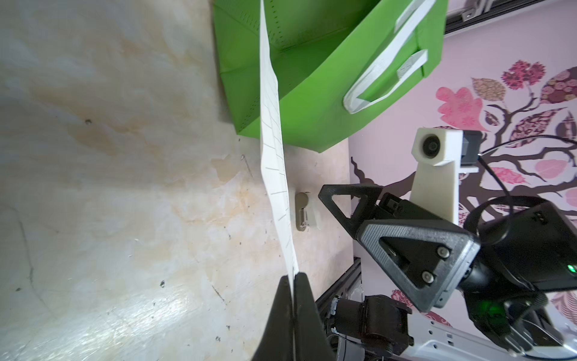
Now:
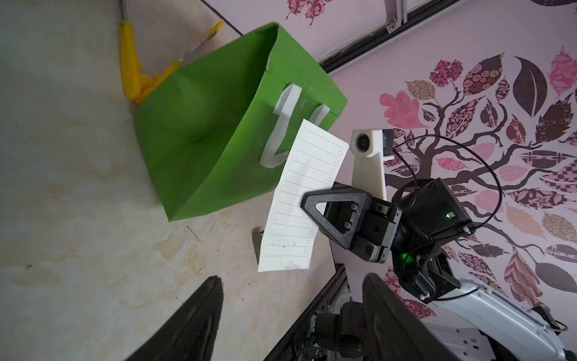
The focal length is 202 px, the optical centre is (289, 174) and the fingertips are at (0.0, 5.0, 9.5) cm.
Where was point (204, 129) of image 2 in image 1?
[297, 35]
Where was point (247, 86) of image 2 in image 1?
out of view
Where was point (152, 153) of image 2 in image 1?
[229, 53]
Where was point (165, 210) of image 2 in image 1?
[232, 121]
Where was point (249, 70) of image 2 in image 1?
out of view
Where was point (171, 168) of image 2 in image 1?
[245, 77]
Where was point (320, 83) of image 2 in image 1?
[434, 17]
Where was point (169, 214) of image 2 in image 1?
[238, 127]
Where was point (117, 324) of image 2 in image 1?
[167, 232]
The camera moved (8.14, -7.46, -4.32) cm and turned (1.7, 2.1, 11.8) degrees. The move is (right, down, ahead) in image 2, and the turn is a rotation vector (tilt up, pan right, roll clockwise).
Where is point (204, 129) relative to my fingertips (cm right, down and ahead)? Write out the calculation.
Same point in image 1: (297, 35)
Lens distortion: small
Corrected for the turn = (297, 35) rotated by (-1.7, -2.1, -11.8) degrees = (262, 45)
Shift in y = 45 − 129 = -84 px
Pixels from centre = 45 − 174 = -129 px
Depth = (focal length × move down − pixels from centre × move ahead) ÷ shift = (202 × (-7.46) − (-129) × (-4.32)) ÷ (-84) = (-1506.92 − 557.28) ÷ (-84) = -2064.2 ÷ (-84) = 24.6 cm
Right of the camera ≈ -10.4 cm
Down from the camera ≈ -5.1 cm
Offset = (right, down, depth) − fingertips = (-10.4, -5.1, 24.6) − (0.0, 5.0, 9.5) = (-10.4, -10.1, 15.1) cm
If I closed now, would that point be between the fingertips? no
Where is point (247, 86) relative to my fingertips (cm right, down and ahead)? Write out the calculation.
Same point in image 1: out of view, so can't triangulate
Depth by eye ≈ 20.6 cm
Right of the camera ≈ -4.3 cm
Down from the camera ≈ -8.4 cm
Offset = (right, down, depth) − fingertips = (-4.3, -8.4, 20.6) − (0.0, 5.0, 9.5) = (-4.3, -13.4, 11.1) cm
If I closed now, would that point be between the fingertips? no
